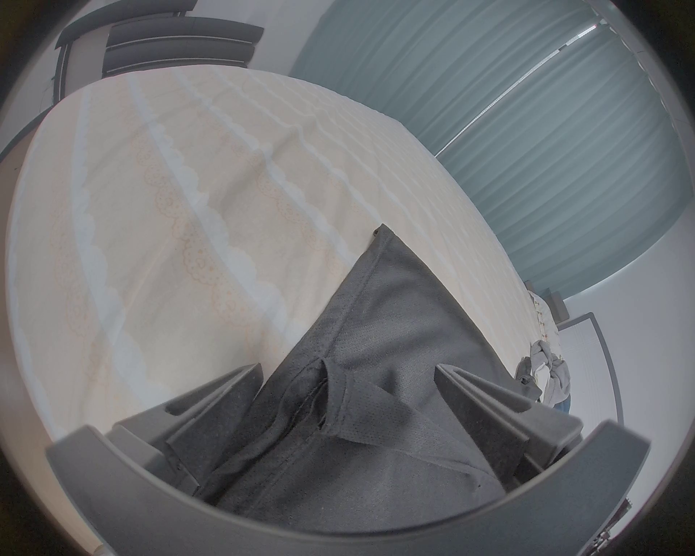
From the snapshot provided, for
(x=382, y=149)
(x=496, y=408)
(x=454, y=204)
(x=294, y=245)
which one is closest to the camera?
(x=496, y=408)

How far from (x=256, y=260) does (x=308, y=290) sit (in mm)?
38

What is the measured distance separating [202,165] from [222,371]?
144 mm

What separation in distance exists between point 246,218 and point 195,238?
37 mm

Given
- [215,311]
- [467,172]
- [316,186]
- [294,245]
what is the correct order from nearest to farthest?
[215,311] < [294,245] < [316,186] < [467,172]

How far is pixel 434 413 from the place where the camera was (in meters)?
0.129

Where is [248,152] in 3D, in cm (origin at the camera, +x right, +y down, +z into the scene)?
(-8.9, -11.5, 14.0)

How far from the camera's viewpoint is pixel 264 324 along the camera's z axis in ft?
0.318

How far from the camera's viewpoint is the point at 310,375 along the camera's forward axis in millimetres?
93

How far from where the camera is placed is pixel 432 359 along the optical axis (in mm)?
145

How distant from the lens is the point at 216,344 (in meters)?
0.078

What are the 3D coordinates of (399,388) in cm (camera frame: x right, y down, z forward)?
(3.9, 8.1, 12.3)

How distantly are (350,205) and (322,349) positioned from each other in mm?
146

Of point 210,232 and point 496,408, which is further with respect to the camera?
point 210,232

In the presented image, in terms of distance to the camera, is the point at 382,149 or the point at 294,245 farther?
the point at 382,149

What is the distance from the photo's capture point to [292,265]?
12.2cm

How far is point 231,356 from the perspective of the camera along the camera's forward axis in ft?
0.261

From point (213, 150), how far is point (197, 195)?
0.059 m

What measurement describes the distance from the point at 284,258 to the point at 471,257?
0.398 meters

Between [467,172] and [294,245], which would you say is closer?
[294,245]

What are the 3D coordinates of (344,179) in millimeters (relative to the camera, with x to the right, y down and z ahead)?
(-3, -117, 206)

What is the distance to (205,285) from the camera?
0.086 meters

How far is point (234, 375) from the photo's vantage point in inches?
2.73
